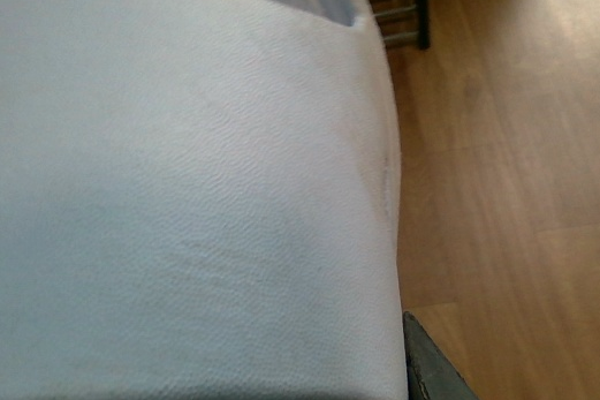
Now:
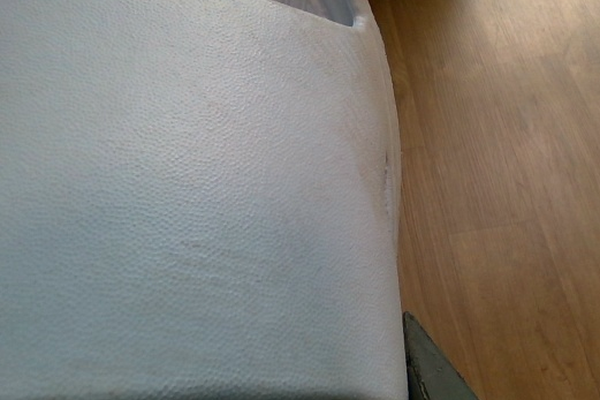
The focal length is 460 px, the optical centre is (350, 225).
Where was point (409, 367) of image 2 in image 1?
on the gripper
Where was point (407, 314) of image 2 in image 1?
on the gripper
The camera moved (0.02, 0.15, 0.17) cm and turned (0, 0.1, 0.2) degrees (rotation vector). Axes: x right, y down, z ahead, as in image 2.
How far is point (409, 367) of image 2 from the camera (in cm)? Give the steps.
Same point in image 1: it moves with the camera, so can't triangulate
Depth by eye ≈ 7.5 cm
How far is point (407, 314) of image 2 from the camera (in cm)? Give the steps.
Same point in image 1: it moves with the camera, so can't triangulate
Depth by eye ≈ 8.6 cm
